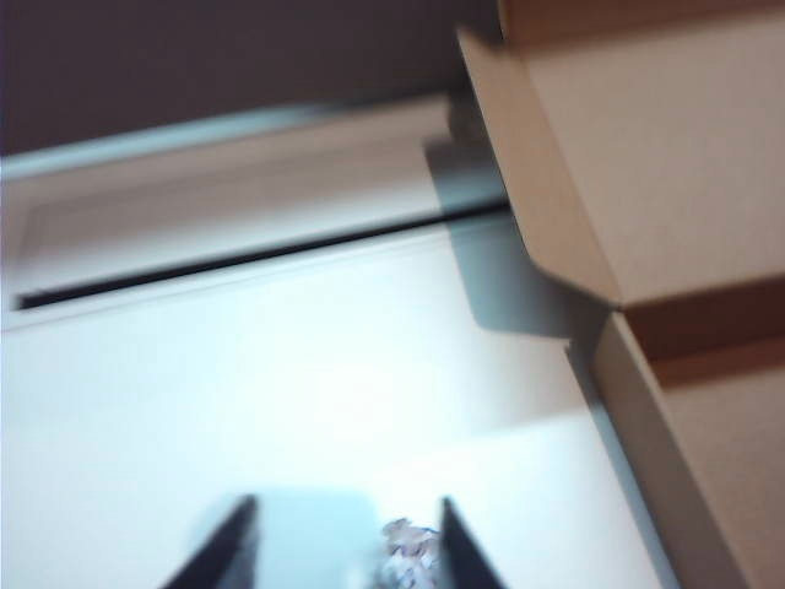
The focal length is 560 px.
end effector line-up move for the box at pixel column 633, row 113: Right 14 centimetres, up 1 centimetre.
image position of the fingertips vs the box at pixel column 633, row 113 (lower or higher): Lower.
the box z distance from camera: 33 centimetres.
